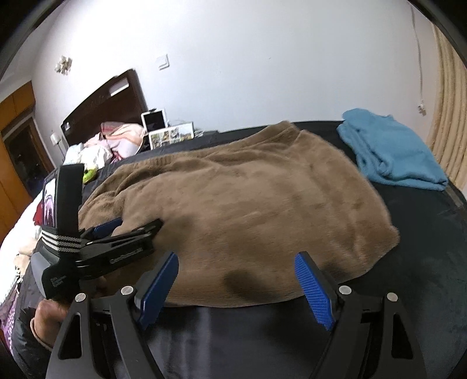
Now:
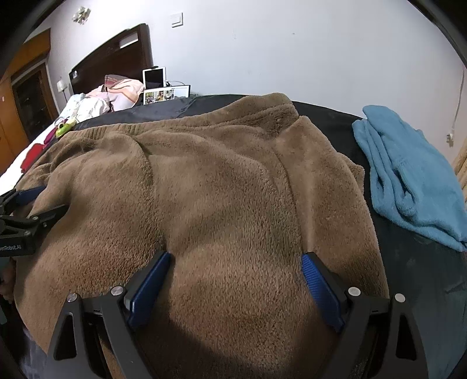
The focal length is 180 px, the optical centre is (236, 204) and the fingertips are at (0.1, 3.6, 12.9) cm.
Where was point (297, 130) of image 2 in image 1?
[303, 141]
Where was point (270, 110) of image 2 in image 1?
[283, 132]
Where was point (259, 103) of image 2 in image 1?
[277, 129]
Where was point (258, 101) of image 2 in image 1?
[275, 127]
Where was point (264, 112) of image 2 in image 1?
[280, 133]
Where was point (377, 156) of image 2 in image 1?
[358, 146]
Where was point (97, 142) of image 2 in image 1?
[165, 166]
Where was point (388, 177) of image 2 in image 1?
[368, 157]
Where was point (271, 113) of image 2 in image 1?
[284, 133]
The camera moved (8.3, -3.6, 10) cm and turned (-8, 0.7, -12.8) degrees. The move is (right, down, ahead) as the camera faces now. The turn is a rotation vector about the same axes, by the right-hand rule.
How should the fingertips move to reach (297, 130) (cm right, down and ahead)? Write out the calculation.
Same point in image 1: (303, 141)
Lens distortion: too large to triangulate
Estimated depth ≈ 16.2 cm
Right of the camera ≈ 6.1 cm
Down from the camera ≈ -7.4 cm
From the fingertips = (right, down, depth) - fingertips = (6.1, -7.4, 16.2) - (0.1, 3.6, 12.9) = (6.0, -11.0, 3.3) cm
Between the fingers? no
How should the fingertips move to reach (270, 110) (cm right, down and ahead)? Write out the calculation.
Same point in image 1: (283, 132)
Lens distortion: too large to triangulate
Estimated depth ≈ 17.4 cm
Right of the camera ≈ 3.7 cm
Down from the camera ≈ -10.2 cm
From the fingertips = (right, down, depth) - fingertips = (3.7, -10.2, 17.4) - (0.1, 3.6, 12.9) = (3.6, -13.8, 4.5) cm
Between the fingers? no
